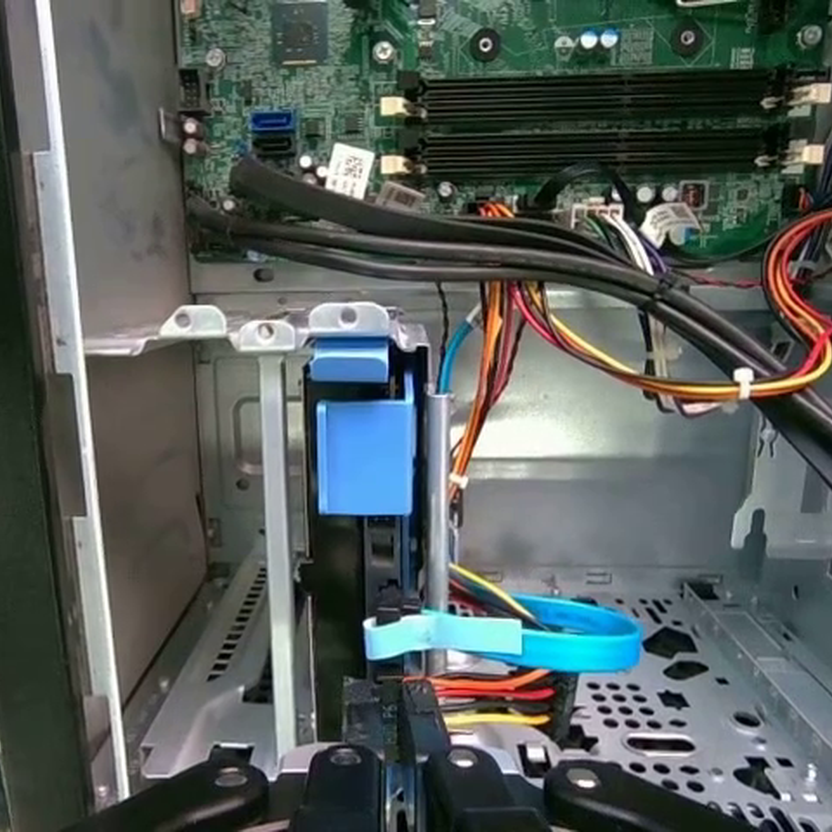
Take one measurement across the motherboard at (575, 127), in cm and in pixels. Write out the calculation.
True size ≈ 23.4 cm
Edges: (182, 127), (812, 127)
Apparent size = 812 - 182 = 630 px
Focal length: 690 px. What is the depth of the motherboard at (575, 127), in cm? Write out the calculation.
Depth = focal length · true size / apparent size = 690 · 23.4 / 630 = 25.6 cm
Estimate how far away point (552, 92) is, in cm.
25.8
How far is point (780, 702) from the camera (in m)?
0.22
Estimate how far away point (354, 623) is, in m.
0.17
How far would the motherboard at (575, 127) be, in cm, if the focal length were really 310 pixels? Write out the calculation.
Depth = focal length · true size / apparent size = 310 · 23.4 / 630 = 11.5 cm
